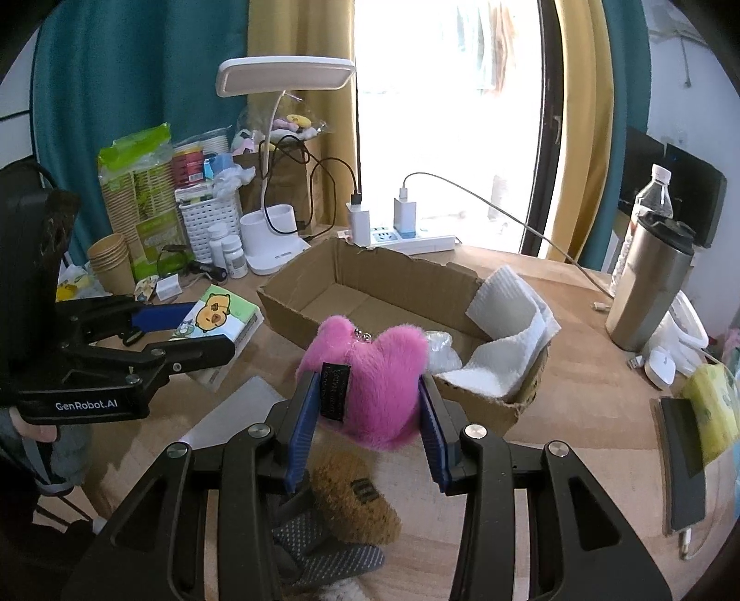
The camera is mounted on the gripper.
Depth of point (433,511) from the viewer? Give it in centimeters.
15.7 centimeters
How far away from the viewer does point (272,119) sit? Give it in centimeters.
29.5 centimeters
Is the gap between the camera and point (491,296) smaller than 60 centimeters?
yes
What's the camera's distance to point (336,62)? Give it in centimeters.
22.5 centimeters
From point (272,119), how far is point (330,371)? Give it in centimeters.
33.6 centimeters
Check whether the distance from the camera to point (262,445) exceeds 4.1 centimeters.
yes
